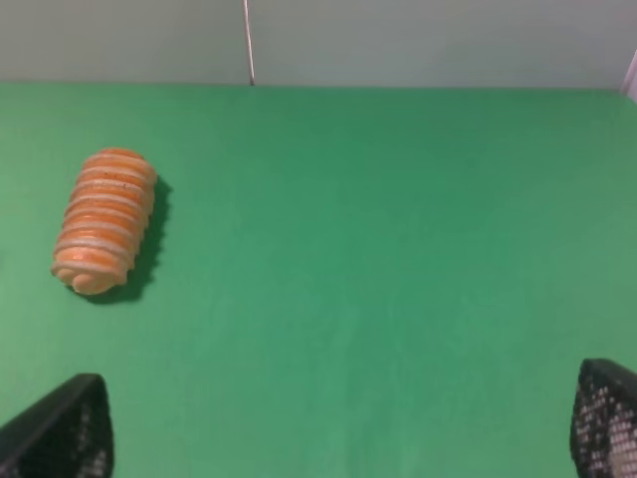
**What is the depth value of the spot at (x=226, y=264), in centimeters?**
around 48.6 centimeters

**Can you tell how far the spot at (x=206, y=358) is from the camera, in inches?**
around 16.7 inches

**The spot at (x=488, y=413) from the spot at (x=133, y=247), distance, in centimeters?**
around 28.7 centimeters

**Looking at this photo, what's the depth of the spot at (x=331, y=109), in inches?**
around 25.5 inches

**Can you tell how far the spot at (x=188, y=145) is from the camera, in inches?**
around 23.6 inches

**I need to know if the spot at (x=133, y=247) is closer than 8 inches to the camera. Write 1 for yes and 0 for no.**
0

